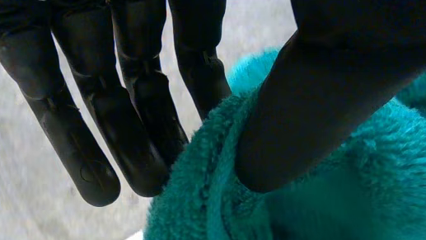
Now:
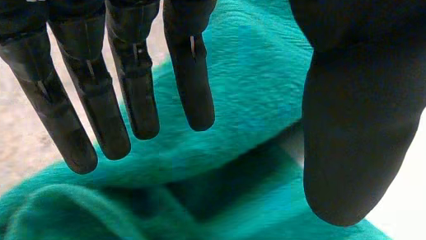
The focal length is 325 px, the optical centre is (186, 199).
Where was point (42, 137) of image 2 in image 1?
[130, 195]
